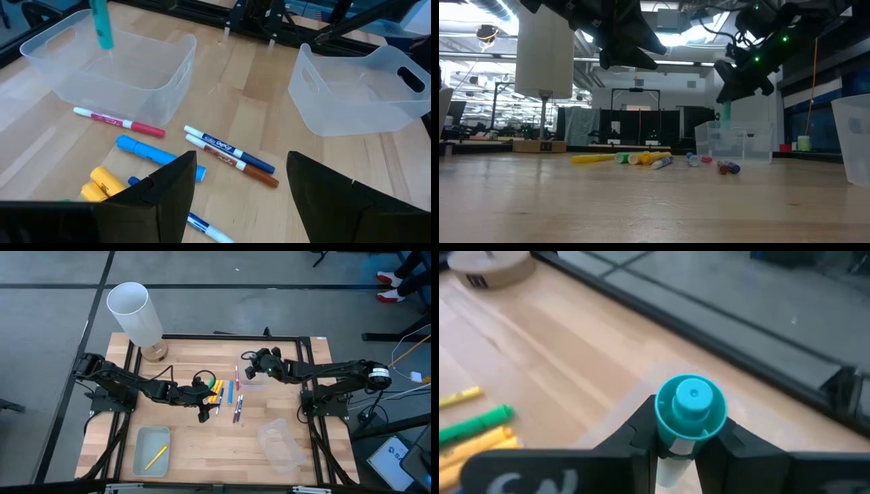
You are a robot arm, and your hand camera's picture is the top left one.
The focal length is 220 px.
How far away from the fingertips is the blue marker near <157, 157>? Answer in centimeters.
Around 18.1 cm, I'd say.
